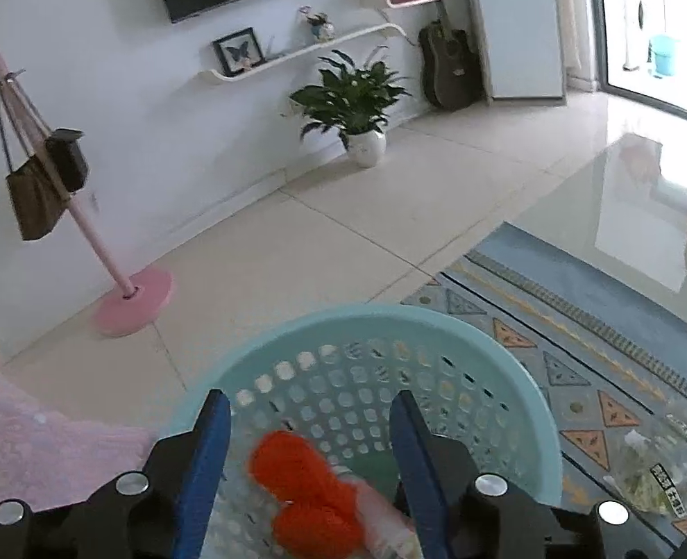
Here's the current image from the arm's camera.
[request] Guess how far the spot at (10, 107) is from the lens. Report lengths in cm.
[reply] approx. 97.9 centimetres
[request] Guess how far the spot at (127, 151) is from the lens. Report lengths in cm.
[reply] approx. 149.3 centimetres
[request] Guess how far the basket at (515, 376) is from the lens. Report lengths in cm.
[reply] approx. 25.9 centimetres
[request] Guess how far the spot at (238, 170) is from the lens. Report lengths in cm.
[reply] approx. 182.2 centimetres
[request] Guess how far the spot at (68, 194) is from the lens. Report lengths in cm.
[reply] approx. 121.7 centimetres
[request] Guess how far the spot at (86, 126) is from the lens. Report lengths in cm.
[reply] approx. 135.1 centimetres
